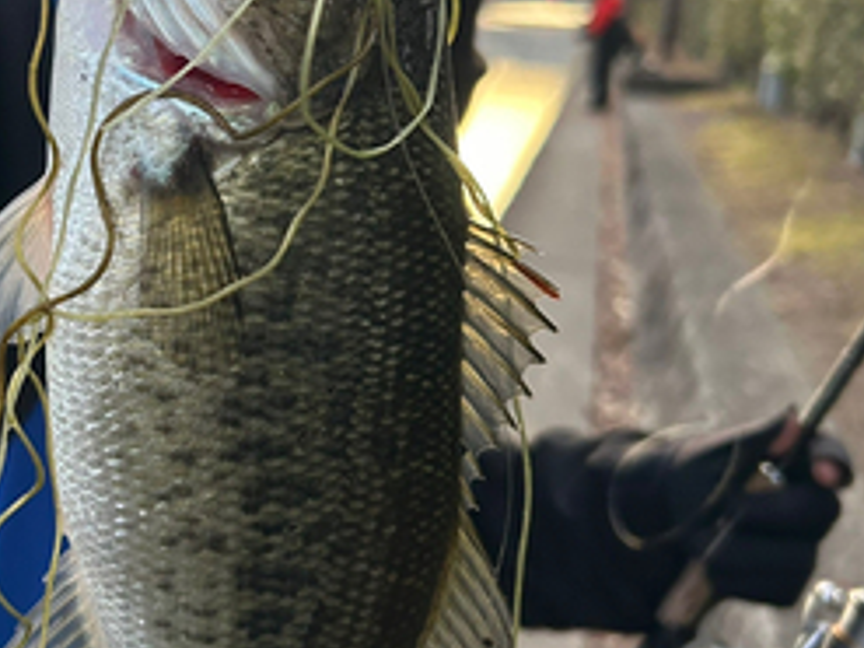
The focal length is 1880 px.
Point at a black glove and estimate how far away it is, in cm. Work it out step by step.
Location: (715, 492)
Opposite edges: (613, 492), (837, 513)
Apparent size = √((837 - 613)² + (513 - 492)²) = 225 px
Actual size ≈ 10.9 cm
Distance from the camera = focal length · actual size / apparent size = 1880 · 10.9 / 225 = 91.1 cm
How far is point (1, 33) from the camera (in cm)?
75.9
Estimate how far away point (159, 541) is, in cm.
56.1
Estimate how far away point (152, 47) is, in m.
0.56
